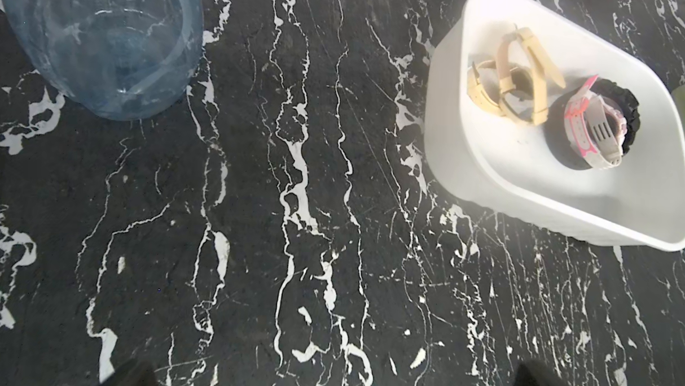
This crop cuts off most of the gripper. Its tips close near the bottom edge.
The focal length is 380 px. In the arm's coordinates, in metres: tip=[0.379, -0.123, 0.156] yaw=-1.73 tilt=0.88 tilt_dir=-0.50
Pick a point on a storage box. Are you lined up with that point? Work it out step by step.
Storage box: at (446, 116)
Spot straight below the gripper: (244, 342)
Gap right in the picture ≈ 0.120 m
Gap up in the picture ≈ 0.135 m
Picture right, in the arm's axes = (cos(yaw), sin(yaw)) = (cos(-1.73), sin(-1.73)) = (-0.159, -0.987)
Picture up, in the arm's axes = (-sin(yaw), cos(yaw)) = (0.987, -0.159)
Move = gap right × picture right + gap up × picture up = 0.120 × (-0.159, -0.987) + 0.135 × (0.987, -0.159) = (0.114, -0.140) m
Target = tip + move = (0.379, -0.123) + (0.114, -0.140) = (0.493, -0.263) m
Length of the move = √(0.114² + (-0.140)²) = 0.181 m
Lined up (within 0.02 m)? 0.181 ≥ 0.02, so no
